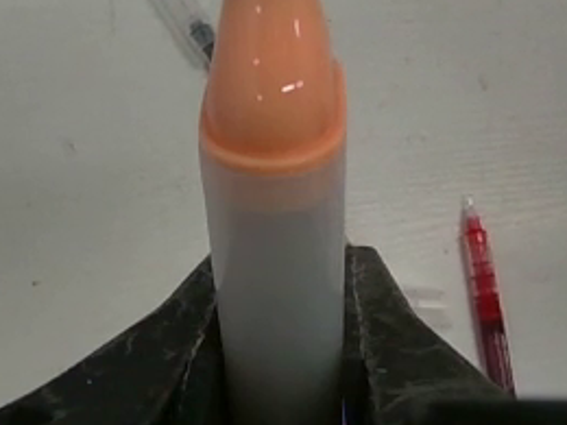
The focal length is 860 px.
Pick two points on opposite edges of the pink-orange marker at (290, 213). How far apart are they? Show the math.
True size: about 1.4 cm
Edge pixels: (208, 213), (343, 213)
Apparent size = 343 - 208 = 135 px
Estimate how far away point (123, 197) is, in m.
0.321
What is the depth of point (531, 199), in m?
0.349
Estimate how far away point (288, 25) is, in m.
0.078
